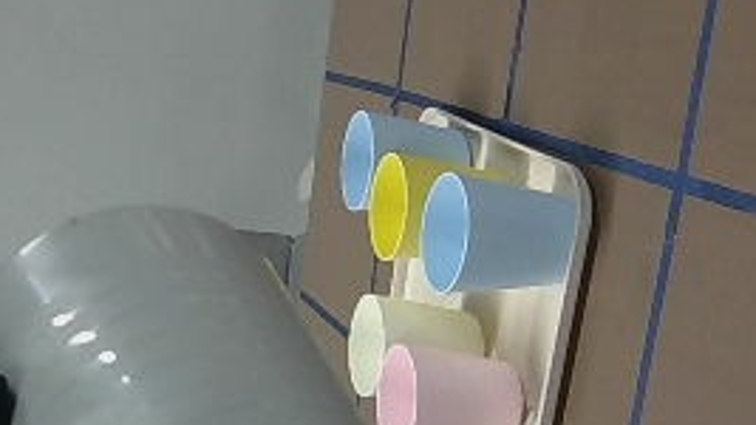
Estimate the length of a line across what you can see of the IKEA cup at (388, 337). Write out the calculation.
True size: about 8.5 cm
Opposite edges: (349, 352), (458, 312)
Apparent size = sqrt((458 - 349)^2 + (352 - 312)^2) = 116 px
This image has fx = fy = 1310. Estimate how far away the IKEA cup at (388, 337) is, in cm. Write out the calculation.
Depth = focal length * true size / apparent size = 1310 * 8.5 / 116 = 96.0 cm
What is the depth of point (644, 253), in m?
0.754
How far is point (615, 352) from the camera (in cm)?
78.2
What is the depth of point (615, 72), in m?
0.796
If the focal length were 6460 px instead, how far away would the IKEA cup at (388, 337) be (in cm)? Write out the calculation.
Depth = focal length * true size / apparent size = 6460 * 8.5 / 116 = 473.4 cm
